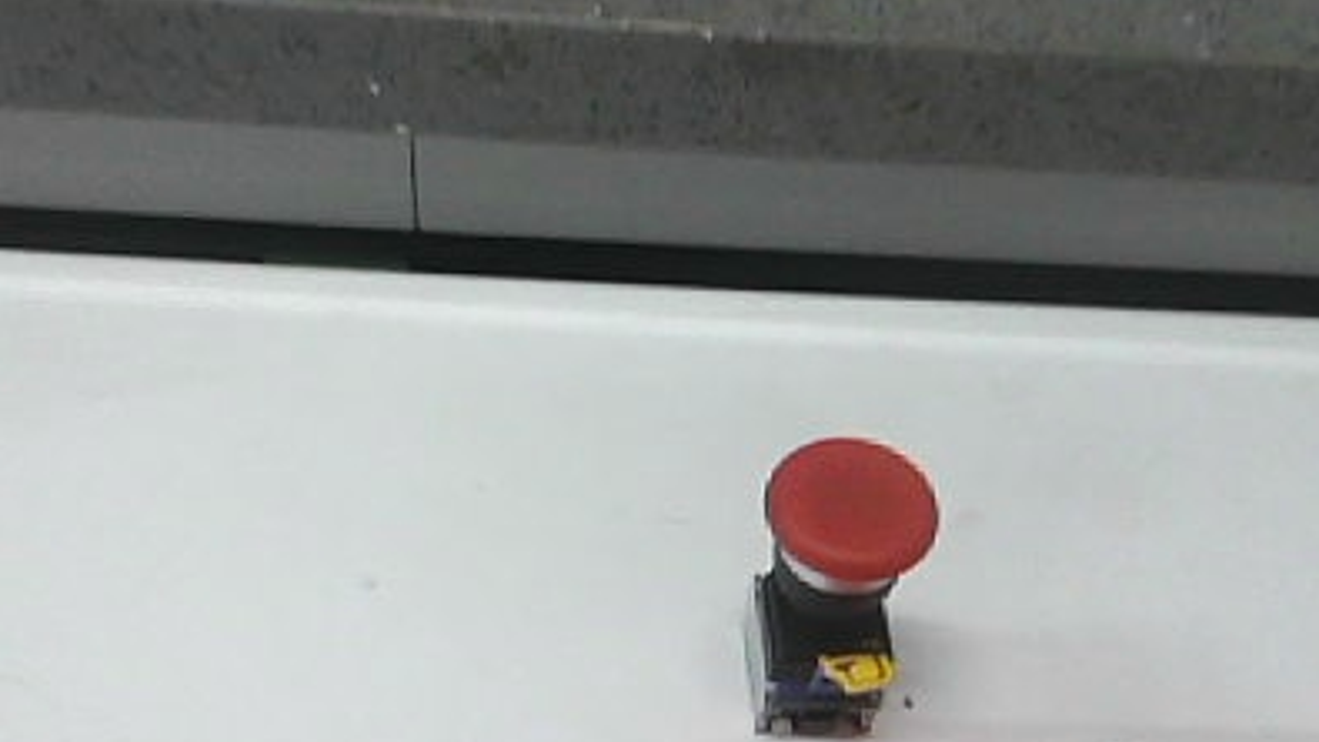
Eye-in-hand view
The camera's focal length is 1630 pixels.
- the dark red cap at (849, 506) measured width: 0.037 m
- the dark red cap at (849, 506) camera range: 0.358 m
